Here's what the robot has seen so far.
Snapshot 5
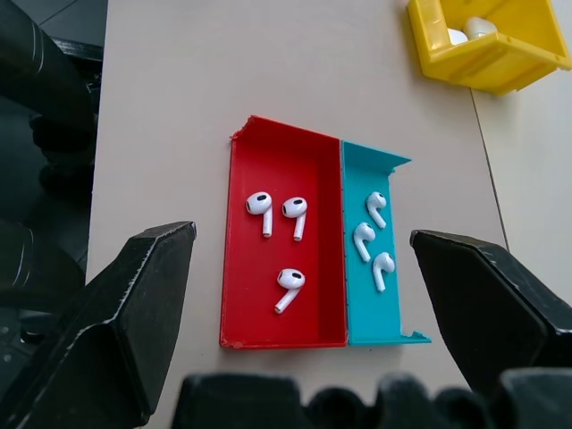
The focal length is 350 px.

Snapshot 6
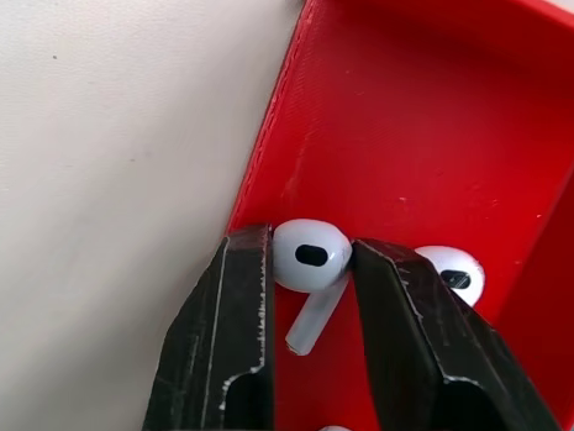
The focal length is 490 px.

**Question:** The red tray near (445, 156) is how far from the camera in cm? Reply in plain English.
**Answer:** 10.8cm from the camera.

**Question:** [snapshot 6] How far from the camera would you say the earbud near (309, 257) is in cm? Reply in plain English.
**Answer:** Around 8.9cm.

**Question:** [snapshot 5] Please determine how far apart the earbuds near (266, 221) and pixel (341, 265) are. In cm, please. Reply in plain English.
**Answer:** Looks like 6.0cm.

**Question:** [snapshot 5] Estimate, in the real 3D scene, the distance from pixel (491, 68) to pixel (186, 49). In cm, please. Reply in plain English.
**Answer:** Best guess: 32.5cm.

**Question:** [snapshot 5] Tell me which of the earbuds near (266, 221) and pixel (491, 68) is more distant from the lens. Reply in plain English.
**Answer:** Pixel (491, 68) is the more distant one.

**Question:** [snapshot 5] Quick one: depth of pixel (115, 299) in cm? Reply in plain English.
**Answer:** It's about 6.0cm away.

